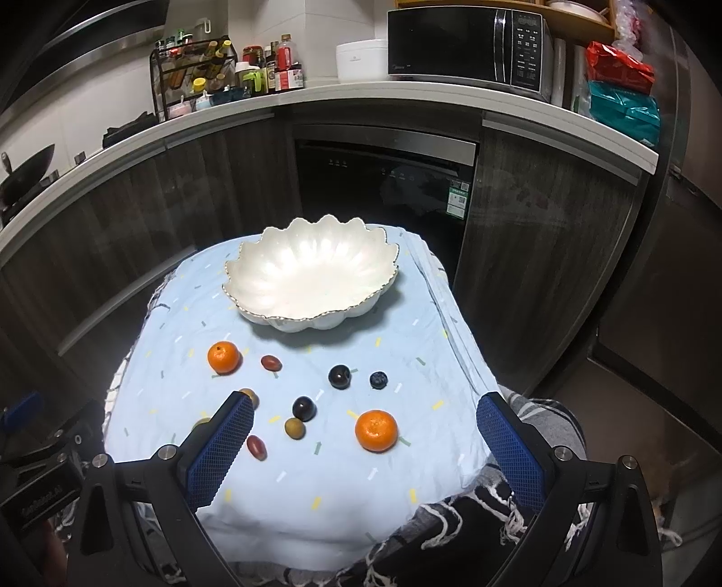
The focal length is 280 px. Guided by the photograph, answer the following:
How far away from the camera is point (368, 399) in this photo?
318mm

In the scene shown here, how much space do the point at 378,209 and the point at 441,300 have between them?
390 mm

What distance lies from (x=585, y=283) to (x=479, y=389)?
0.360 meters

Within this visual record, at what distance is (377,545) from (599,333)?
19.71 inches

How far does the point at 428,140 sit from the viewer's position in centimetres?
49.5

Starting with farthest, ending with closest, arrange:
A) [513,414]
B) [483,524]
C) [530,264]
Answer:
[530,264] → [483,524] → [513,414]

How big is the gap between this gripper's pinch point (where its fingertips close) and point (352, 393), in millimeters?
206

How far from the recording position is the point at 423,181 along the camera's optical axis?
0.570m

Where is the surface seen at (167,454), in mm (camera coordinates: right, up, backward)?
(-60, -44, -61)

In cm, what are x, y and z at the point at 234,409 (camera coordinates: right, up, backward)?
(-4.8, -3.6, -9.0)

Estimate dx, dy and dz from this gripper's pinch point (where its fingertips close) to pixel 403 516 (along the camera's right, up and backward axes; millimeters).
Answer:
(37, -164, -86)

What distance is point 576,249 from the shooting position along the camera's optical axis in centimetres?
41.2

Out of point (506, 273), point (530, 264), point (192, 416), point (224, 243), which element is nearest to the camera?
point (192, 416)

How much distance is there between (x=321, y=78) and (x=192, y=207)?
2.176 feet

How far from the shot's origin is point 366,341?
384 mm

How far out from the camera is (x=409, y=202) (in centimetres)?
63.2

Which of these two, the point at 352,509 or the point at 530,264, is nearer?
the point at 352,509

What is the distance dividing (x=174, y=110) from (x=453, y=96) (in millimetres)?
894

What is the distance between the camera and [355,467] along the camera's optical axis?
256 mm

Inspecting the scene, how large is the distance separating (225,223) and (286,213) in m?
0.245

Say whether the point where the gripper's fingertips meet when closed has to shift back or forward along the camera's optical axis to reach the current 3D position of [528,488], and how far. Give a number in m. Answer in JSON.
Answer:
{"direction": "back", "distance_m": 0.068}

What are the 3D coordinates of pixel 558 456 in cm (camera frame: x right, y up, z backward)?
(6.0, -4.5, -6.1)

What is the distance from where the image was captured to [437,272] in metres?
0.493

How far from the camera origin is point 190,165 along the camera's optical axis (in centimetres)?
58.2

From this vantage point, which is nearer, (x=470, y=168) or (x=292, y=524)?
(x=292, y=524)

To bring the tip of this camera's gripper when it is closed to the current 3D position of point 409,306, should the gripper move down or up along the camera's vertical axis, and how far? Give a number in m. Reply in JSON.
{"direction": "up", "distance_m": 0.044}

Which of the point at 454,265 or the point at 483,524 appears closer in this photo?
the point at 483,524
